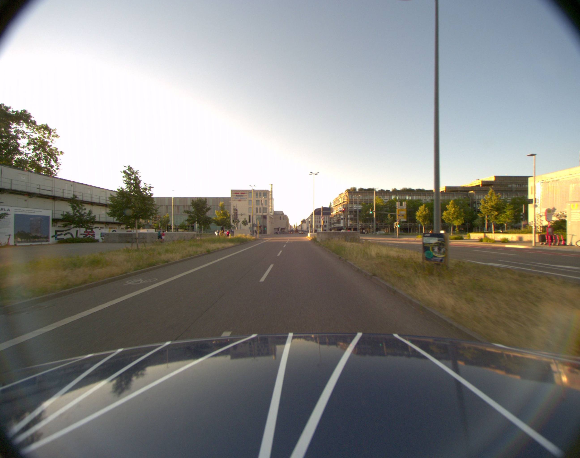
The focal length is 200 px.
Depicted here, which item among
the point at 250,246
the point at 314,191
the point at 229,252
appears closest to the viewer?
the point at 229,252

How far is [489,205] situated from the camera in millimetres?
25912

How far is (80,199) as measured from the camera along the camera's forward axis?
2951 centimetres

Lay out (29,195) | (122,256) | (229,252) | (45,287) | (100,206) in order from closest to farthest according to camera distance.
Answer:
1. (45,287)
2. (122,256)
3. (229,252)
4. (29,195)
5. (100,206)

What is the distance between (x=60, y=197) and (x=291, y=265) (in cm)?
3427

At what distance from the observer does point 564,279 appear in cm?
619

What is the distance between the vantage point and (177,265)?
10.3m

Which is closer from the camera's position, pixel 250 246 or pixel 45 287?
pixel 45 287

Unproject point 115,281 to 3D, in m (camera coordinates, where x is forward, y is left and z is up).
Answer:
(6.80, 5.88, -1.67)

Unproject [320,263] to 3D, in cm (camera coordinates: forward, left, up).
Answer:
(976, -143, -152)

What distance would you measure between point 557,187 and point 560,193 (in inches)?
34.8

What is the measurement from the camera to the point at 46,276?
6218mm

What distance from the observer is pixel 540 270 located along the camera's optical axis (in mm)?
7835

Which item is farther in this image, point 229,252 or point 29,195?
point 29,195

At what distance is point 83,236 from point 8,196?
307 inches

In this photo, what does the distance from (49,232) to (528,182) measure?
86.3 meters

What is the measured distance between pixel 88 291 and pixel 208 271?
3.55 m

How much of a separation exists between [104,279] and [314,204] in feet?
136

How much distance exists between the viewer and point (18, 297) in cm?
486

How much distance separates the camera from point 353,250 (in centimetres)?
1090

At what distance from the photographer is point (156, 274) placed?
324 inches

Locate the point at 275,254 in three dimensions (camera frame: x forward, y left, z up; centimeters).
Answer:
(1343, 103, -154)

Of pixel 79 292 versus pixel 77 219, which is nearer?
pixel 79 292
